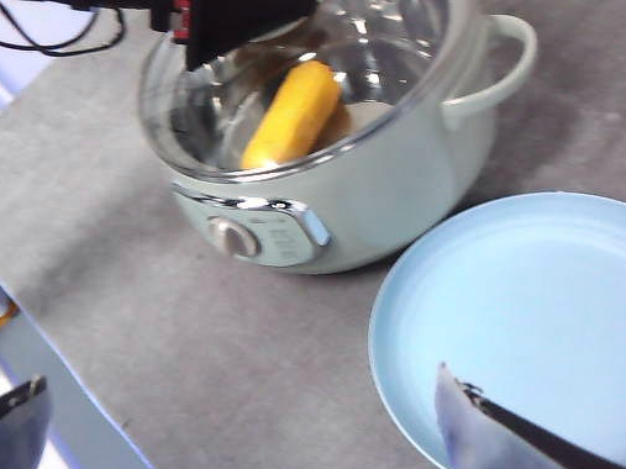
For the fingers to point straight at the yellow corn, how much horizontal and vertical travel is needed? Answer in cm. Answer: right by 3.3 and up by 4.1
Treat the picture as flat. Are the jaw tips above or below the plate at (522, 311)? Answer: below
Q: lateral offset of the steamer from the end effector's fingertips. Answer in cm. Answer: right by 5.6
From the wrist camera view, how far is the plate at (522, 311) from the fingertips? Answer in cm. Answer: 28.6
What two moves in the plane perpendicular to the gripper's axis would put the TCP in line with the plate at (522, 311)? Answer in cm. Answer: right by 17.7 and down by 7.3
